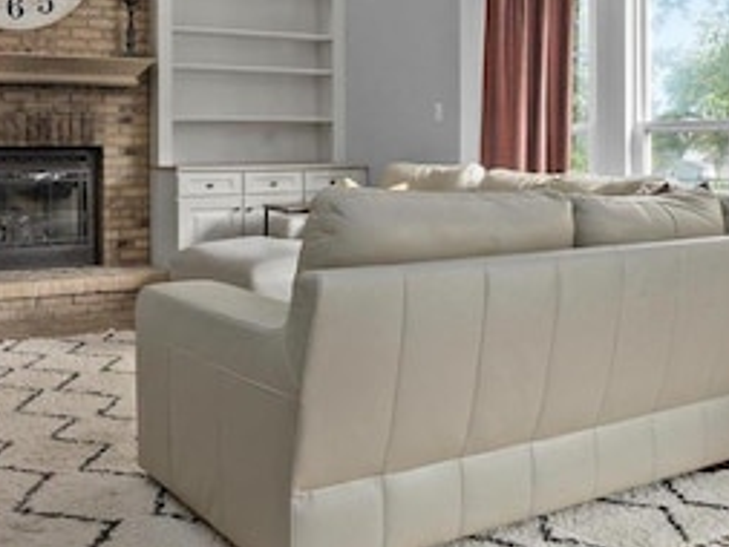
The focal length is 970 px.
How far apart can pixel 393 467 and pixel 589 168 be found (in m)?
4.06

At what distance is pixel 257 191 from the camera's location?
654 centimetres

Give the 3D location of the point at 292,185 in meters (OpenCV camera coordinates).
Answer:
(-0.50, -0.62, 6.67)

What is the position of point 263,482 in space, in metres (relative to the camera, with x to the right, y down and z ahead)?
(-0.23, 0.46, 2.26)

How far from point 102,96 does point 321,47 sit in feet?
5.62

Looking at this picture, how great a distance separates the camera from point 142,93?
651cm

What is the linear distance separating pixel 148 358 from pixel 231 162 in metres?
4.23

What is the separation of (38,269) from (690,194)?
441cm

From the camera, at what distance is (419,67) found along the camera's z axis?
6332 mm

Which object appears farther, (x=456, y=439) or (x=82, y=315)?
(x=82, y=315)

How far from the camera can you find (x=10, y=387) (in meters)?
4.15

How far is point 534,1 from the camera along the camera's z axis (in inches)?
222

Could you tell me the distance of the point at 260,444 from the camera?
2.26 metres

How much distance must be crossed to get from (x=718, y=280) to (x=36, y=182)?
4709 mm

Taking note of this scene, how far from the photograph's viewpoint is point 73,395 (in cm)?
401

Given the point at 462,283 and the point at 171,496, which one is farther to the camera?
the point at 171,496

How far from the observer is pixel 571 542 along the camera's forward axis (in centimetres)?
257

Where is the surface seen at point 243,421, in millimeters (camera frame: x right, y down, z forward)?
(-282, 337, 2326)

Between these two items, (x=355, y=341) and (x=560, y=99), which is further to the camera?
(x=560, y=99)

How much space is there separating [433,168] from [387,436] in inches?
136

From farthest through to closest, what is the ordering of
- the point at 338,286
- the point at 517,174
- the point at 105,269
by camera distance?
the point at 105,269 > the point at 517,174 > the point at 338,286

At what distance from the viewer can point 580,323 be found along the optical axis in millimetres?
2504

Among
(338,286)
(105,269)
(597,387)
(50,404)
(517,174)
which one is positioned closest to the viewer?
(338,286)
